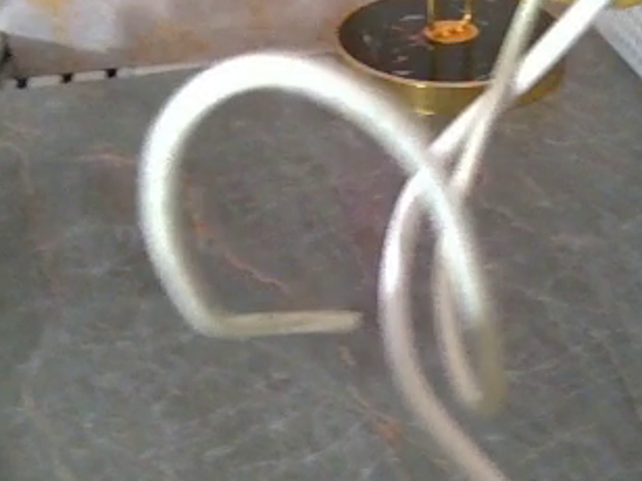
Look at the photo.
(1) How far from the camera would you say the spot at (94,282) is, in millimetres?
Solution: 399 mm.
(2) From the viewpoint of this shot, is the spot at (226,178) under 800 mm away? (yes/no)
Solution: Yes.
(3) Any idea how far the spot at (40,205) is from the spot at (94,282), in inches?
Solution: 3.1 in.
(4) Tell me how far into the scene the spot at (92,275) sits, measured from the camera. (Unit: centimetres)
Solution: 40.2 cm.
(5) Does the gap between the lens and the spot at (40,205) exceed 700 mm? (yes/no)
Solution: No.
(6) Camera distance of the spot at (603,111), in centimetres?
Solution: 48.0 cm.
